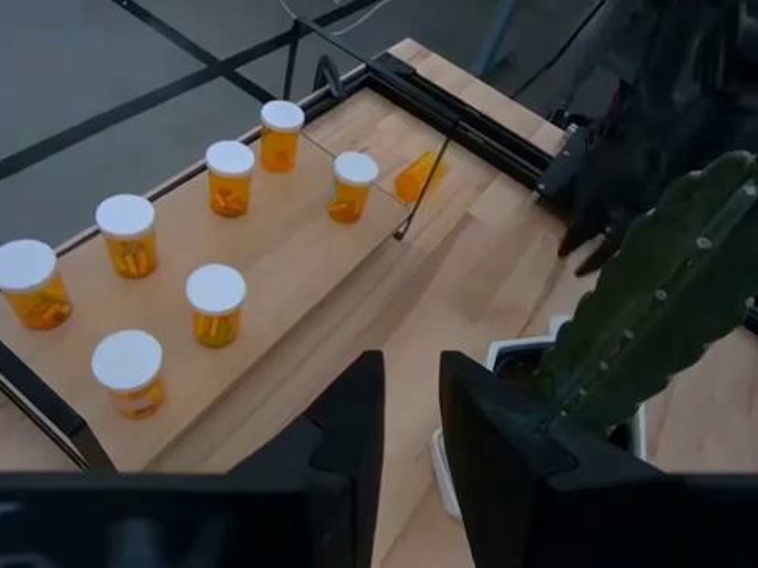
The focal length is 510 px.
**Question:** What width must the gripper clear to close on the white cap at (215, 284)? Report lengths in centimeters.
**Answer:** 4.4 centimeters

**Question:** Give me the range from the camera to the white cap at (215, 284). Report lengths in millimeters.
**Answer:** 399 millimeters.

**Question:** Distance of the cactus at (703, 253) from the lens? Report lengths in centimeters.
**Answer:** The depth is 22.9 centimeters.

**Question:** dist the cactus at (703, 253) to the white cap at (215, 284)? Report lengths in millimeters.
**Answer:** Roughly 321 millimeters in a straight line.

